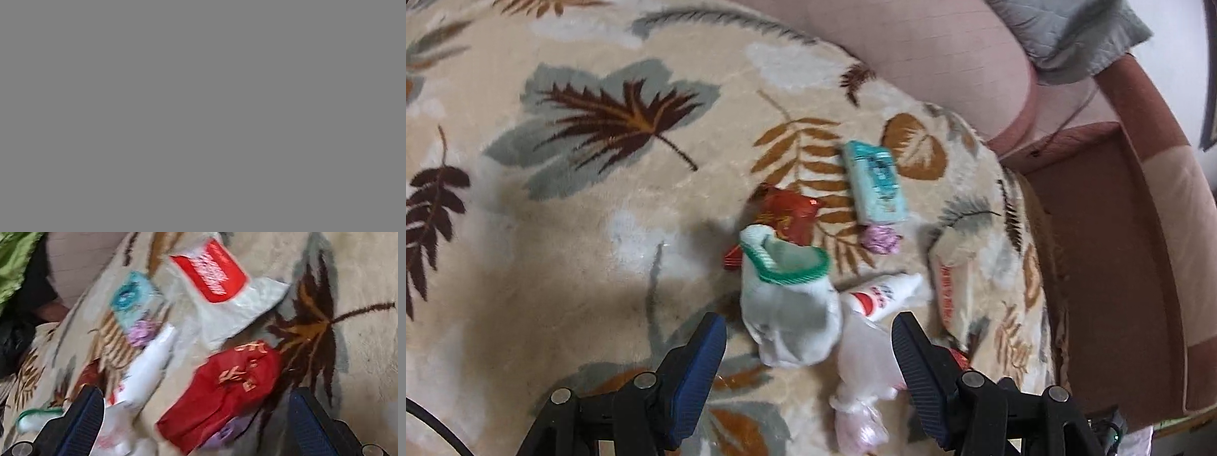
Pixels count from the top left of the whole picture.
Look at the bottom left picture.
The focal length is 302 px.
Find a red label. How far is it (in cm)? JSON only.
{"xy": [224, 284], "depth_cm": 21.7}
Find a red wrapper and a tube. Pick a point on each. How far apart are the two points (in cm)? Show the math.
Red wrapper: at (224, 397), depth ≈ 17.2 cm
Tube: at (151, 363), depth ≈ 25.6 cm
Difference in the image plane ≈ 5.5 cm
Depth difference = 25.6 − 17.2 = 8.4 cm
Straight-line distance = √(difference in the image plane² + depth difference²) = √(5.5² + 8.4²) = 10.0 cm
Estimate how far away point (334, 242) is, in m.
0.18
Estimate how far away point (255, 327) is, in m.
0.21
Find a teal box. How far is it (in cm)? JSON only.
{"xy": [131, 296], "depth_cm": 33.7}
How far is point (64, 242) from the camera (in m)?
0.54
